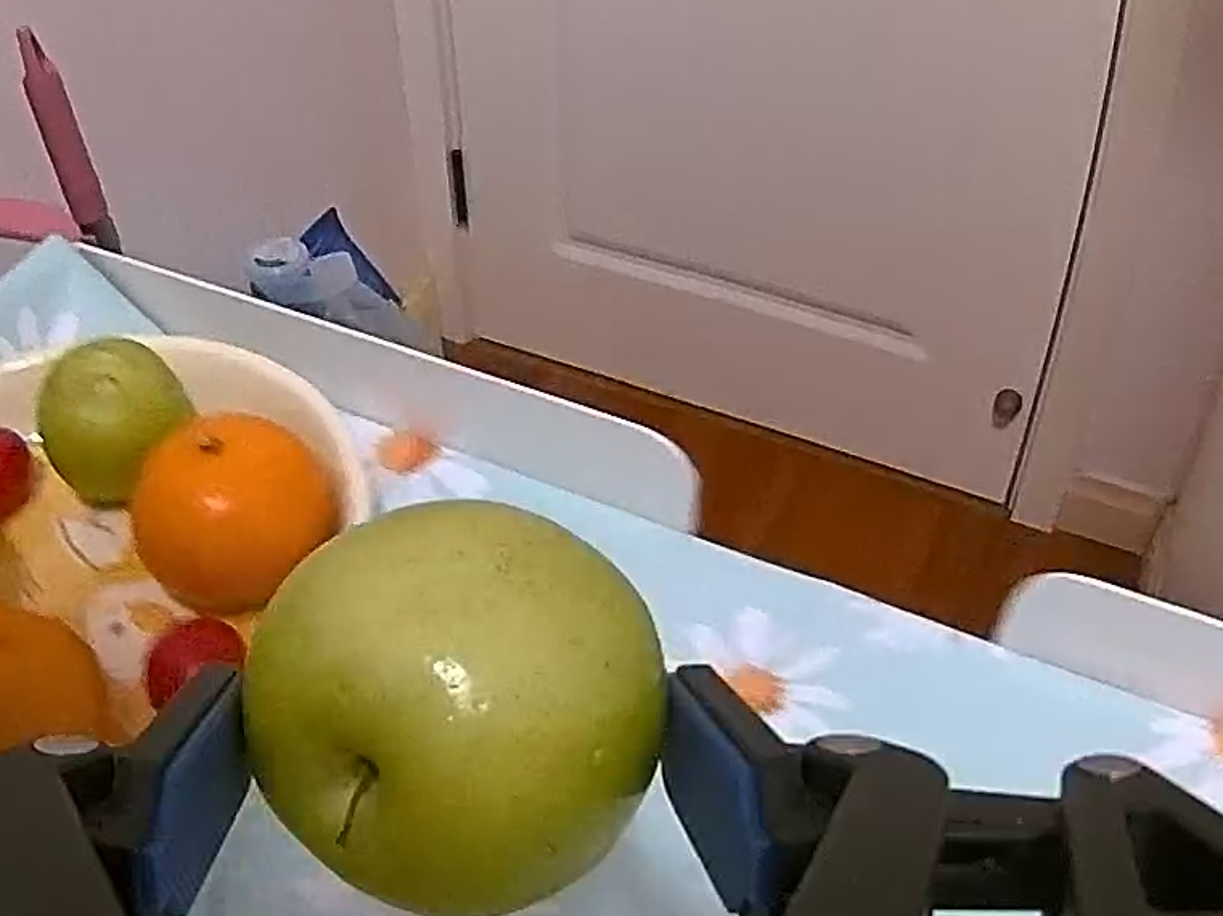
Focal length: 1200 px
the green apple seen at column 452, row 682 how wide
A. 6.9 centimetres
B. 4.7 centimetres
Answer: B
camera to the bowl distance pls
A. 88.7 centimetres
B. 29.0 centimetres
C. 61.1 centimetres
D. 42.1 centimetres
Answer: D
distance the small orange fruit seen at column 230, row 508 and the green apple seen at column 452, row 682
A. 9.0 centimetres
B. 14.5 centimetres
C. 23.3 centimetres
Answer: C
